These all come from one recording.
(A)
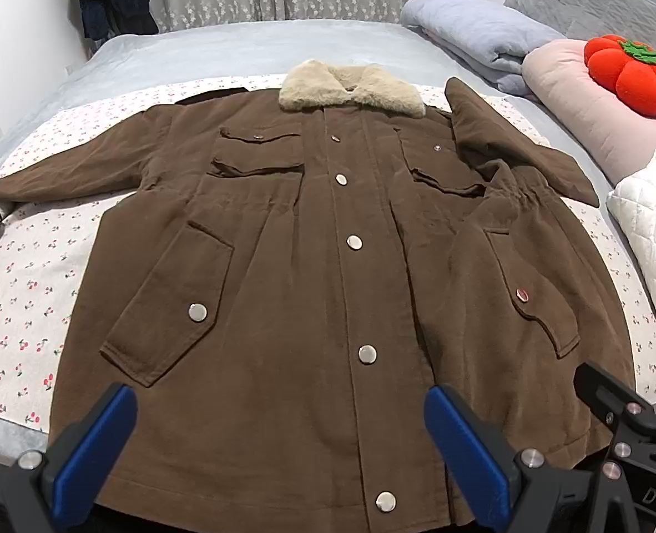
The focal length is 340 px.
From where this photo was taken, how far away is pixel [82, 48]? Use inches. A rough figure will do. 60 inches
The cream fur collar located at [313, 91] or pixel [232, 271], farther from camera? the cream fur collar located at [313, 91]
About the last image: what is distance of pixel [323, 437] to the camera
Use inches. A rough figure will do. 9 inches
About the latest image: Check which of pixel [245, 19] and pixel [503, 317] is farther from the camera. pixel [245, 19]
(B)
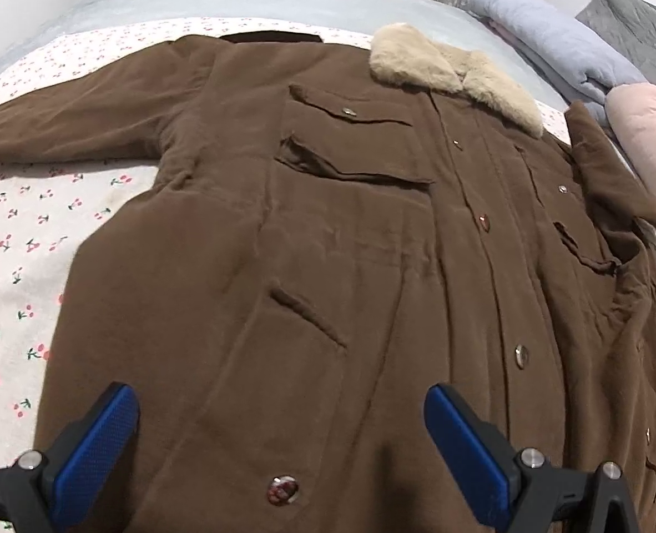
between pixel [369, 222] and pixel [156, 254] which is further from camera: pixel [369, 222]
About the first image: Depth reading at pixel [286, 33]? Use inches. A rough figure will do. 41 inches
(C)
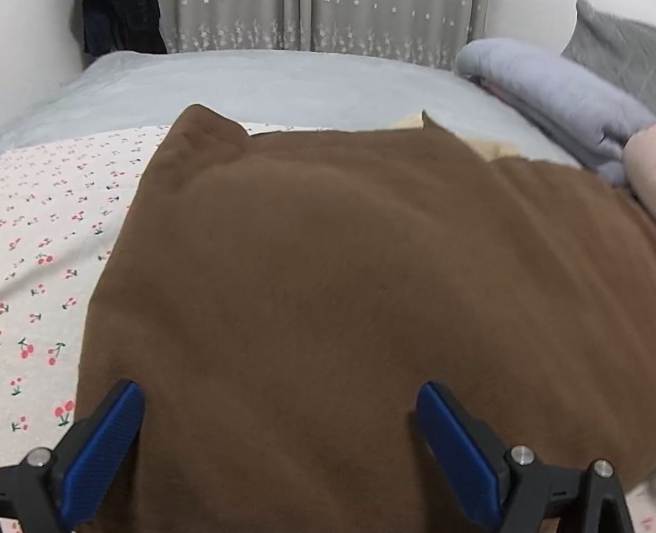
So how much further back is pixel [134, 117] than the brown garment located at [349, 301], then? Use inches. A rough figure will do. 13 inches
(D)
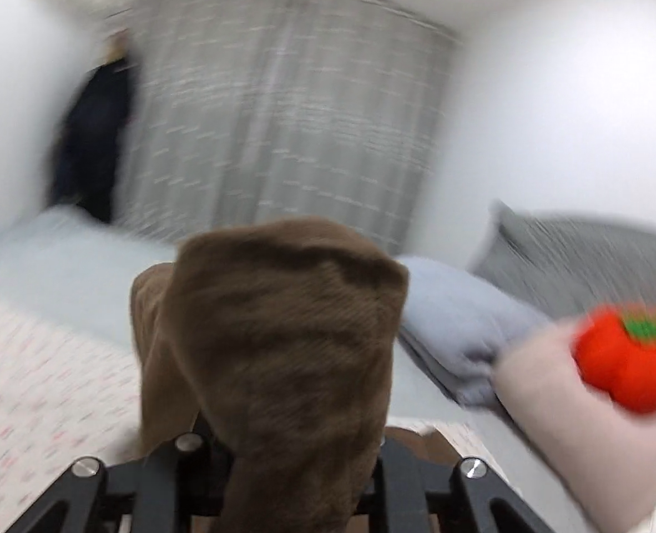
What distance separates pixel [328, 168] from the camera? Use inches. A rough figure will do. 89 inches
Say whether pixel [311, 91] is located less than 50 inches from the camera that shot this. no
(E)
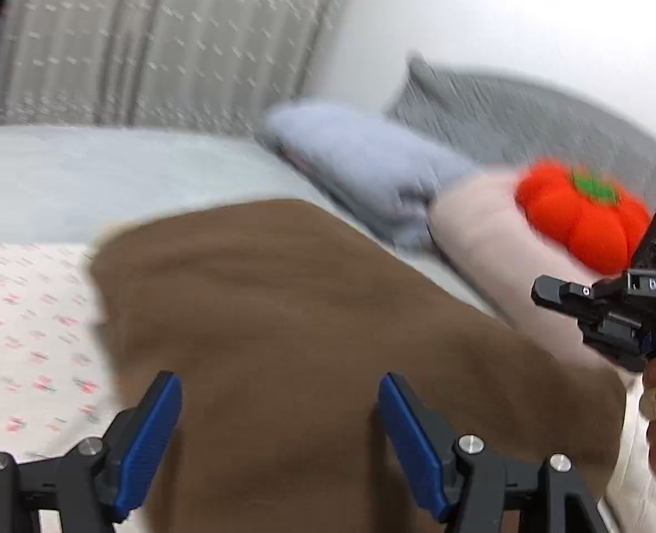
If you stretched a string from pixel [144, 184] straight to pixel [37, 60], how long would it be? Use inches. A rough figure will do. 67 inches
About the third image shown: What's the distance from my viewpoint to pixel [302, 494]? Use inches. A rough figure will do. 4 inches
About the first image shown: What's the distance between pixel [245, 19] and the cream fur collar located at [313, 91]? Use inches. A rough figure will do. 80 inches
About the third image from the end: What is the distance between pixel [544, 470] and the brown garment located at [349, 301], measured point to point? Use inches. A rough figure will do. 4 inches
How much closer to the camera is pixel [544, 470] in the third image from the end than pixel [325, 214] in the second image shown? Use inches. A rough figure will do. 6 inches
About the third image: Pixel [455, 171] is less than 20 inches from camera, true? yes
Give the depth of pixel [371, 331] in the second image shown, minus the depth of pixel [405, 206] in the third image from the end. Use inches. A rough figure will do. -1 inch
